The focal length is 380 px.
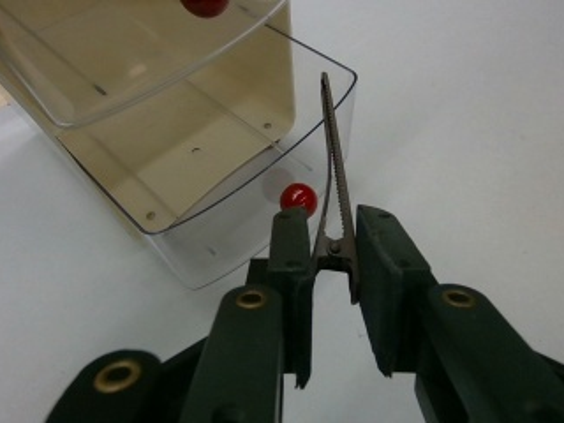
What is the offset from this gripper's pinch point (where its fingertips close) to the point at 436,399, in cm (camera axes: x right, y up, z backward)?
(1.3, -2.6, 4.6)

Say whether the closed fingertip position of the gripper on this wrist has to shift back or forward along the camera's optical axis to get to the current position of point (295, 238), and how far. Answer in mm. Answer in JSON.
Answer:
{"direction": "back", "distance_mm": 23}

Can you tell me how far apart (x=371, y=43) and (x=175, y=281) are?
0.854 ft

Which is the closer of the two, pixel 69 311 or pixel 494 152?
pixel 69 311

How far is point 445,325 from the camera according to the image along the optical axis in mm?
62

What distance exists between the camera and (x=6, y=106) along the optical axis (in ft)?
1.033

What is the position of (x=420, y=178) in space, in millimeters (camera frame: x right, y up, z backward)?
(92, 22, -251)

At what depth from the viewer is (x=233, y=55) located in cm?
25.5

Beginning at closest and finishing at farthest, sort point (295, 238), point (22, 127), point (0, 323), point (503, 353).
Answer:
point (503, 353) → point (295, 238) → point (0, 323) → point (22, 127)

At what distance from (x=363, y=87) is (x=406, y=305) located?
26.1cm

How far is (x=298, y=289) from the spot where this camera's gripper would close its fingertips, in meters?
0.038

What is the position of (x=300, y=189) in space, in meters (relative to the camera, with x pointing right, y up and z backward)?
(0.009, 0.010, -0.173)

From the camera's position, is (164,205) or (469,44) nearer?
(164,205)

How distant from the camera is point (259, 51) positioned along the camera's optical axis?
0.230 meters

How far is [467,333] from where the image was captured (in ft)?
0.195

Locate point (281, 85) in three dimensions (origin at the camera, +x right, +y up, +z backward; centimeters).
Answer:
(0.0, 7.8, -23.6)

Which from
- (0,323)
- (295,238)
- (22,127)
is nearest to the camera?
(295,238)

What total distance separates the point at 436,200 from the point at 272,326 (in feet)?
0.669

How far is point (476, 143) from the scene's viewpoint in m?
0.265

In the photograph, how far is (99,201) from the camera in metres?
0.257

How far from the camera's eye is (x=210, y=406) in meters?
0.051

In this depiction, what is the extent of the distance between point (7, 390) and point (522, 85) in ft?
1.289

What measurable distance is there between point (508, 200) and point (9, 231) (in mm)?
318

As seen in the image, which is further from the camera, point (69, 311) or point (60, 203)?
point (60, 203)

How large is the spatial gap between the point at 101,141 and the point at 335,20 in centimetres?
23.7

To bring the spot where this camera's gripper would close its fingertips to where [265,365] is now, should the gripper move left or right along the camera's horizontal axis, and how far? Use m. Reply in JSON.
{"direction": "left", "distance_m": 0.017}

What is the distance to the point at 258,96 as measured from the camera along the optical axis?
10.45 inches
